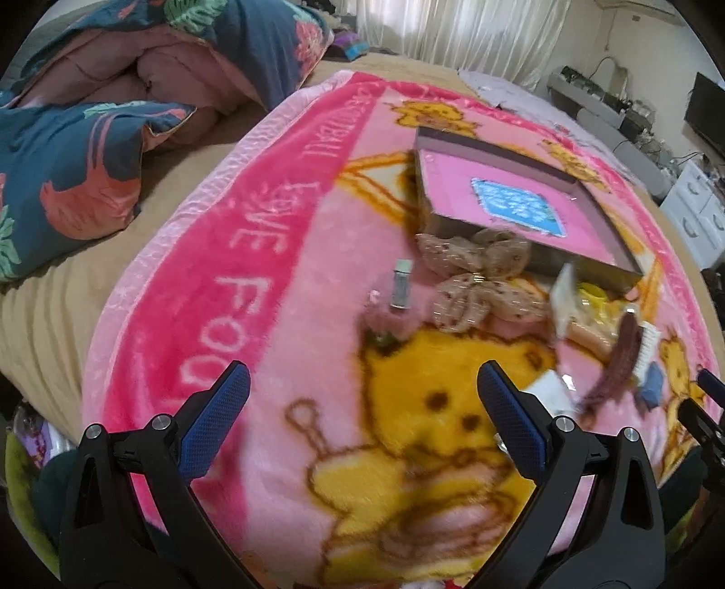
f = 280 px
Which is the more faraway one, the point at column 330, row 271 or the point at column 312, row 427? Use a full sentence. Of the point at column 330, row 271 and the point at column 312, row 427, the more remote from the camera is the point at column 330, row 271.
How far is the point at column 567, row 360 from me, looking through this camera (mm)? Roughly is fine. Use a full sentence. The photo places the point at column 567, row 360 at a depth of 174 millimeters.
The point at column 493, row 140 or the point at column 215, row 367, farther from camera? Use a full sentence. For the point at column 493, row 140 versus the point at column 215, row 367, the deeper object is the point at column 493, row 140.
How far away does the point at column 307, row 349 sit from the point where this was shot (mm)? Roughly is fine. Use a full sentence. The distance from the camera to the point at column 307, row 349 is 173 millimeters.
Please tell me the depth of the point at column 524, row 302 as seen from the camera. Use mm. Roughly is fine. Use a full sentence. The camera is separated from the point at column 524, row 302 by 180 millimeters.
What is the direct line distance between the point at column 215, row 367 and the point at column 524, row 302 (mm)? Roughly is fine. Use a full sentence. A straight line from the point at column 215, row 367 to the point at column 524, row 302 would be 220 millimeters long.
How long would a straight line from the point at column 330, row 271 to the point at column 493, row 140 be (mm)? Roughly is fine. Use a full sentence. From the point at column 330, row 271 to the point at column 493, row 140 it is 460 millimeters.
